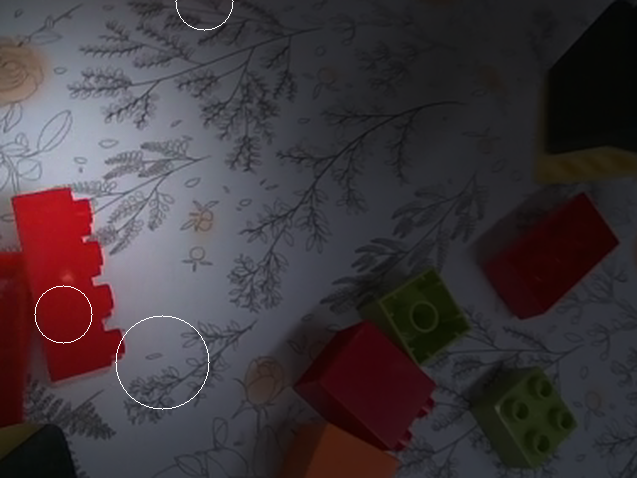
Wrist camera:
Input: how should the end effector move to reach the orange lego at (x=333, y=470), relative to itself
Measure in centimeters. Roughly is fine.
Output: Left by 1 cm, down by 11 cm, forward by 10 cm
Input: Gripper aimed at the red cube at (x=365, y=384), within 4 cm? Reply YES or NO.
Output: NO
